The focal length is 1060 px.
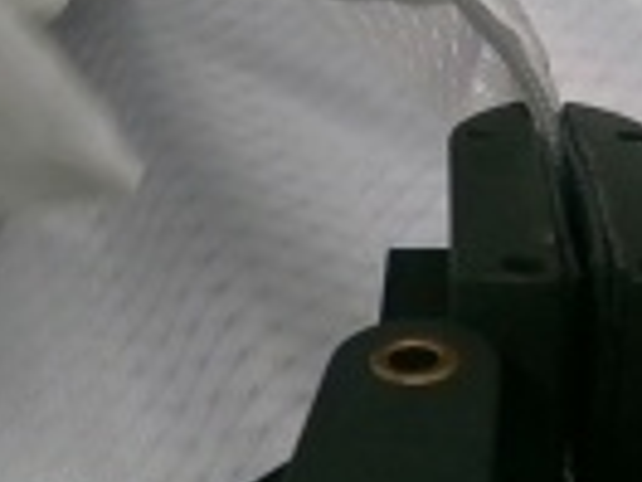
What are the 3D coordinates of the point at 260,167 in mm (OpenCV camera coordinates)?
(-11, -14, 199)

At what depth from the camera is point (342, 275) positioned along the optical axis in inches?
7.18

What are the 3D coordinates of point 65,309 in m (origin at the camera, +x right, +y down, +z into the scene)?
(-0.044, 0.011, 0.194)

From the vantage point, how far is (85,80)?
0.727 ft

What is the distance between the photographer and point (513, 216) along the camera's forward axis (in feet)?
0.284

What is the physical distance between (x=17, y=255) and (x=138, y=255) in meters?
0.024

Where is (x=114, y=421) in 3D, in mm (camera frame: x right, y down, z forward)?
(-32, 29, 179)

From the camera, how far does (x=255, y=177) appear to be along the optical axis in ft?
0.649

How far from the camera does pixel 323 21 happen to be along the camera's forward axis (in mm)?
211

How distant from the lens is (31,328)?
0.633 ft

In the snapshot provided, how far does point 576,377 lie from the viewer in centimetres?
8.2

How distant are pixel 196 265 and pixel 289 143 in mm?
29

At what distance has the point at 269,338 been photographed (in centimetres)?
17.9

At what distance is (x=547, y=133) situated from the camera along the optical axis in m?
0.110

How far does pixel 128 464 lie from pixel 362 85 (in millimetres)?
80
